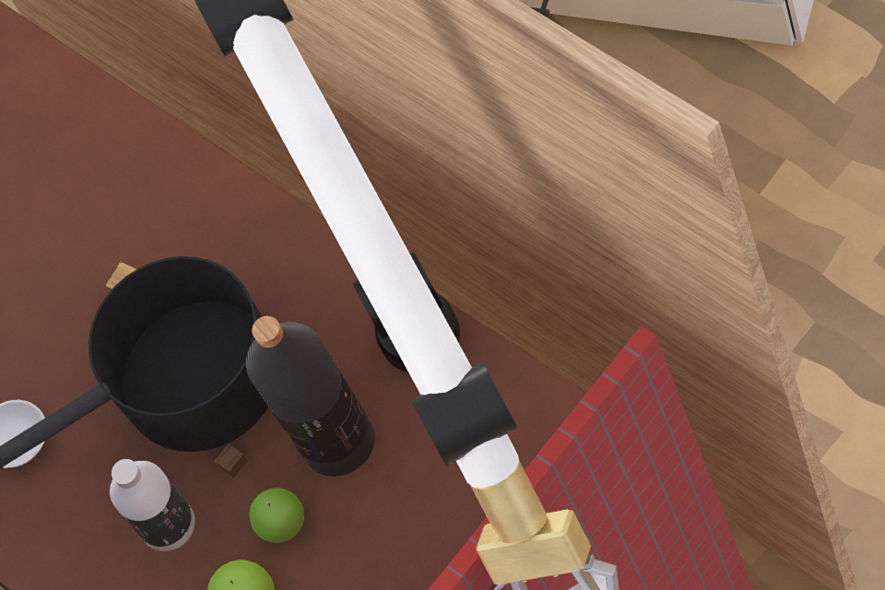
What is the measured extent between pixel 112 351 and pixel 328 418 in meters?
0.338

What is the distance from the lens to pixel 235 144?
4.514 metres

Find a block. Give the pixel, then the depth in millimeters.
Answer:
(230, 460), 3628 millimeters

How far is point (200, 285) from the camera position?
145.83 inches

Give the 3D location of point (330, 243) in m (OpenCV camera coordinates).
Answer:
(-0.133, -0.061, 3.744)

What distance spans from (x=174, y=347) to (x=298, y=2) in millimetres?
431

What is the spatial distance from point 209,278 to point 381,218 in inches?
25.11

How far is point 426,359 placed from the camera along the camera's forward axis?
304.2 centimetres

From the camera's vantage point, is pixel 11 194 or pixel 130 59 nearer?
pixel 11 194

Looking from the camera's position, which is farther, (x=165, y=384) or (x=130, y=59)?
(x=130, y=59)

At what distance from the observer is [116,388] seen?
145.18 inches

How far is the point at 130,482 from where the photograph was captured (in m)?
3.485

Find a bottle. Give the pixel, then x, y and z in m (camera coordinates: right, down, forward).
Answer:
(151, 504), at (-0.324, 0.233, 3.516)

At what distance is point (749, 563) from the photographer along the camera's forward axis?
4.338 metres

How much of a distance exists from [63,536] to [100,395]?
0.184m

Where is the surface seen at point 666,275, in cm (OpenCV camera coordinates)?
(25.4, -2.2, 357.5)

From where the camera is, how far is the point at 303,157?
10.167ft

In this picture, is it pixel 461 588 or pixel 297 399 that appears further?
pixel 297 399

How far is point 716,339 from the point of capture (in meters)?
3.654
